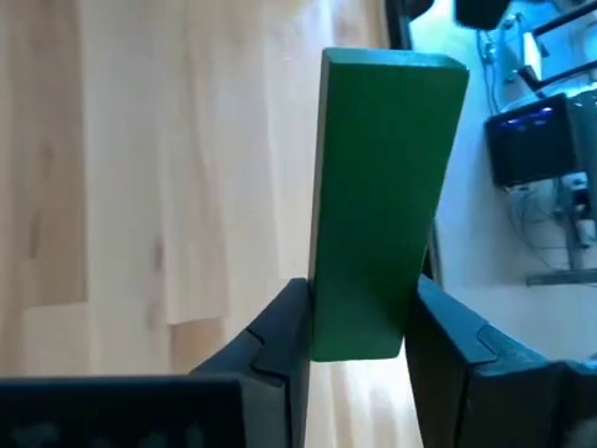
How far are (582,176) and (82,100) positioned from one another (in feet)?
11.693

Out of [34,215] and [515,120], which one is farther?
[515,120]

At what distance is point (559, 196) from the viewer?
9.920 feet

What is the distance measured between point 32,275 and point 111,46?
14.7 centimetres

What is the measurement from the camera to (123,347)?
0.236m

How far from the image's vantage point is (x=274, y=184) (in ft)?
1.076

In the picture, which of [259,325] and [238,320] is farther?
[238,320]

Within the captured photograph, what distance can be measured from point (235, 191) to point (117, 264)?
0.099 meters

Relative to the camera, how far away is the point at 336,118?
73mm

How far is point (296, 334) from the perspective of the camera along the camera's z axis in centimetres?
7.3

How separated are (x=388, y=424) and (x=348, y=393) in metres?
0.065

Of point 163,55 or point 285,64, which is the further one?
point 285,64

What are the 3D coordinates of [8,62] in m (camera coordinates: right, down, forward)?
(-0.155, -0.086, 0.220)

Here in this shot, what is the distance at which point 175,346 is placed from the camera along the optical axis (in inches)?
10.09

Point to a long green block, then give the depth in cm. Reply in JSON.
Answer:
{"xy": [384, 187], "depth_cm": 8.0}

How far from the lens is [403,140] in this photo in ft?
0.246

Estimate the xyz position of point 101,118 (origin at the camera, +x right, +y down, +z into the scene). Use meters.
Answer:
(-0.118, -0.063, 0.247)

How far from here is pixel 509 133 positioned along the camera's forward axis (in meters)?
2.684
